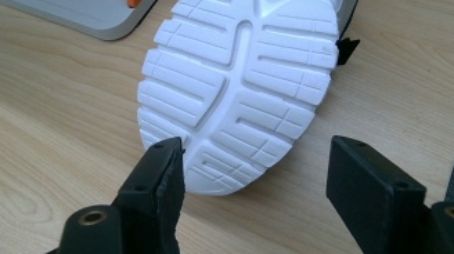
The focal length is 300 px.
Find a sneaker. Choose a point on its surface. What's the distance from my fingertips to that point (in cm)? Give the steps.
Where the fingertips would meet: at (254, 153), depth ≈ 11.2 cm
Sneaker: at (240, 64), depth ≈ 15.4 cm
Forward = object depth − fingertip depth = 15.4 − 11.2 = 4.2 cm
Right of the fingertips ≈ -0.4 cm
Down from the fingertips ≈ -4.4 cm
Total distance = √(forward² + right² + down²) = √(4.2² + (-0.4)² + (-4.4)²) = 6.1 cm
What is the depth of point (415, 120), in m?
0.203
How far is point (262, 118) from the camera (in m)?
0.148
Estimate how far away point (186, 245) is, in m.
0.184
